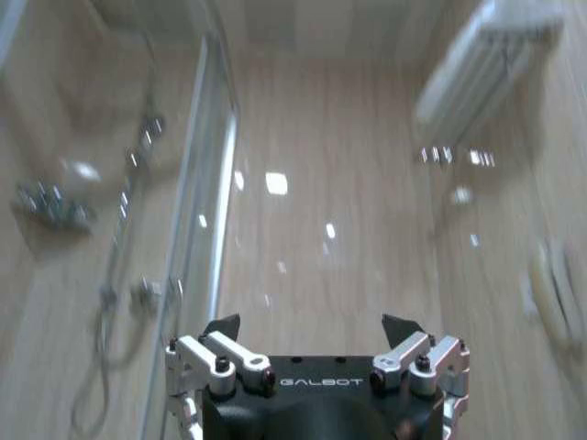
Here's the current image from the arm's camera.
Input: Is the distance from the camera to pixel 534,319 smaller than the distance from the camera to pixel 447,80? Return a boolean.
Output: true
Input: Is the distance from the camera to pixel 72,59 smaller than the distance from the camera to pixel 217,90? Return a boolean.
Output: false
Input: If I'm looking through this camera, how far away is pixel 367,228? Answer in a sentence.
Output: From the lens, pixel 367,228 is about 5.2 ft away.
